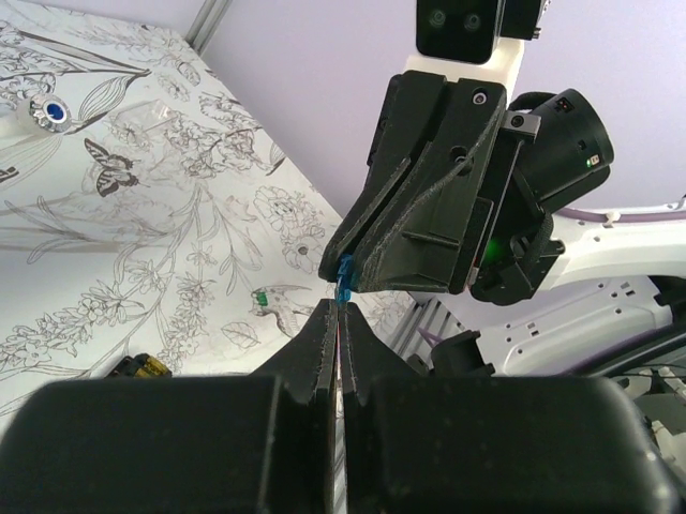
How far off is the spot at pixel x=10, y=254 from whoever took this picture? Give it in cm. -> 36.8 cm
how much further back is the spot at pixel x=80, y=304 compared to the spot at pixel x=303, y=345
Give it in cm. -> 28.3 cm
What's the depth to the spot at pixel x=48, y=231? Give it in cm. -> 40.3 cm
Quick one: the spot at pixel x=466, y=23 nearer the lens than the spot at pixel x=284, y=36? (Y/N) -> Y
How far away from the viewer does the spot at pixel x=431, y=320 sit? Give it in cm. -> 79.3 cm
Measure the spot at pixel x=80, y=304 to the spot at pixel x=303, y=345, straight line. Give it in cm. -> 36.7 cm
